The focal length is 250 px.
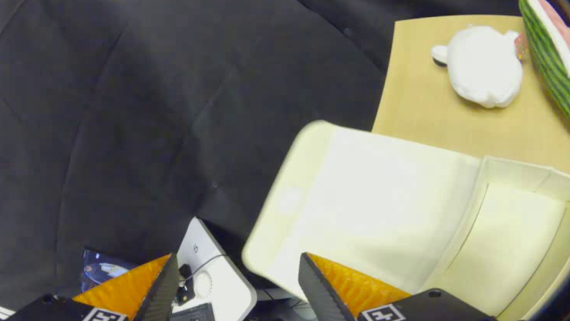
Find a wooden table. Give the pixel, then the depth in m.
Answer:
(423,99), 0.467 m

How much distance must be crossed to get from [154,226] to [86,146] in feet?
1.462

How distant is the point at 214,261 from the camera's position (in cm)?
81.5

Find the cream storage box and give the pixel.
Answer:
(515,238)

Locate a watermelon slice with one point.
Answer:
(558, 59)

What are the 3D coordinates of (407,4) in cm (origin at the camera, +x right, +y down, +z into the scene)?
(38.7, -50.1, 51.0)

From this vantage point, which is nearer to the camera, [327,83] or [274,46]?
[274,46]

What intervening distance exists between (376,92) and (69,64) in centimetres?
111.2

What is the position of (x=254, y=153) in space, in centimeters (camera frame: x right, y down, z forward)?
(-11.1, -2.7, 89.7)

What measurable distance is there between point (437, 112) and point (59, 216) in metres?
1.127

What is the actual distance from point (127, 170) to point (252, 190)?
0.489 m

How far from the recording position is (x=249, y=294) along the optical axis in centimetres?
64.3

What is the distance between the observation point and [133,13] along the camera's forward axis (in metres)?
0.467

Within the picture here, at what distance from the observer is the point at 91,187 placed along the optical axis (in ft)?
2.021

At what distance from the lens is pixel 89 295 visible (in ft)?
0.214

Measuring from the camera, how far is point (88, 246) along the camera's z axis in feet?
2.172

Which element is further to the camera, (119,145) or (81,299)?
(119,145)

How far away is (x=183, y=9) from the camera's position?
1.748 feet

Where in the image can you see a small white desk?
(222, 283)

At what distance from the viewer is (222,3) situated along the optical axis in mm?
572

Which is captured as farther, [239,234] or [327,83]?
[239,234]
